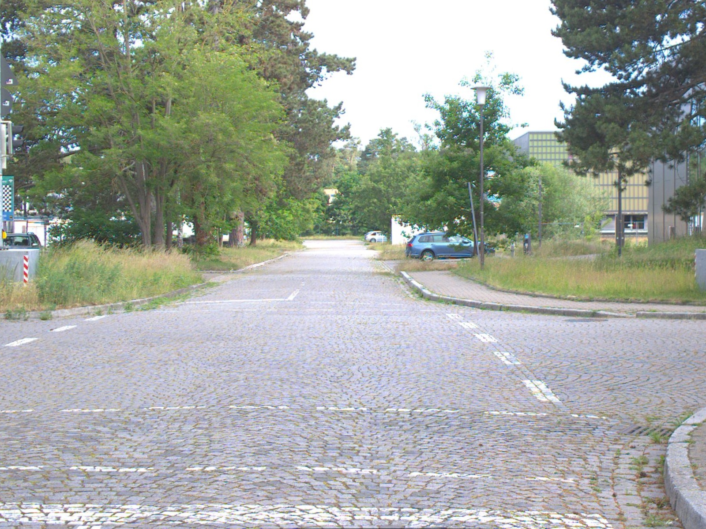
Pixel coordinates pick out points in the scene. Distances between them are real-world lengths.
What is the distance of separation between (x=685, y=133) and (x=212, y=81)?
20428 millimetres

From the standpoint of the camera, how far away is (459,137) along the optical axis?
183ft

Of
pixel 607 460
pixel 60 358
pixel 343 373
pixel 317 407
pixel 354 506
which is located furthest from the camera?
pixel 60 358

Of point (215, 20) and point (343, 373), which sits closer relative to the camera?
point (343, 373)

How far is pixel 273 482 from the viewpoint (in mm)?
9102

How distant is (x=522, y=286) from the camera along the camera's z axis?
113 feet

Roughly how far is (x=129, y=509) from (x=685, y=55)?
3521 centimetres

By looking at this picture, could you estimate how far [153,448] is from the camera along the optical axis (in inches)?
413

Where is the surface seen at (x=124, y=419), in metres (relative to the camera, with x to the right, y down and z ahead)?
(-1.80, 1.21, 11.92)

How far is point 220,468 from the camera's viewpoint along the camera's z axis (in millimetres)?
9703

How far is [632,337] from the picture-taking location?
67.9 feet

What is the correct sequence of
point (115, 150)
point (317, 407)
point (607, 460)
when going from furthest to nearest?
1. point (115, 150)
2. point (317, 407)
3. point (607, 460)

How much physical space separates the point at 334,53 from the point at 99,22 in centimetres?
1221

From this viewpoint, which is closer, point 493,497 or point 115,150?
point 493,497

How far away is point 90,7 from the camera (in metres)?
60.3

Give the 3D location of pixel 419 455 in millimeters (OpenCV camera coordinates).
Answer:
(459, 1301, 10368)

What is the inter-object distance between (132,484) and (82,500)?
571 mm

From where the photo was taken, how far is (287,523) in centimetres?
806

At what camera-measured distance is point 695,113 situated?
42.9 metres

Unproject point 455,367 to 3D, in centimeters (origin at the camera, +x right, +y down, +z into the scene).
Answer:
(110, 109, 1612)

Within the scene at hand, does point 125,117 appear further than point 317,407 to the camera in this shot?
Yes

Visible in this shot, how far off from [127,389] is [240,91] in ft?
142

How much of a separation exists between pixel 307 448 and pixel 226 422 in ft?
4.86
